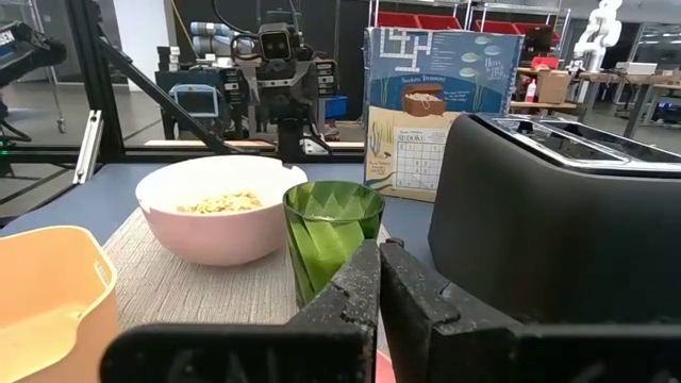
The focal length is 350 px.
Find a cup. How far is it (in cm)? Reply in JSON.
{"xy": [334, 207], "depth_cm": 34.8}
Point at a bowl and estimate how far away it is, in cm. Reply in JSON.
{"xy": [216, 238], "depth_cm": 32.4}
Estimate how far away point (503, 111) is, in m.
0.491
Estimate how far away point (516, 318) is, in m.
0.226
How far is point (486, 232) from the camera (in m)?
0.266
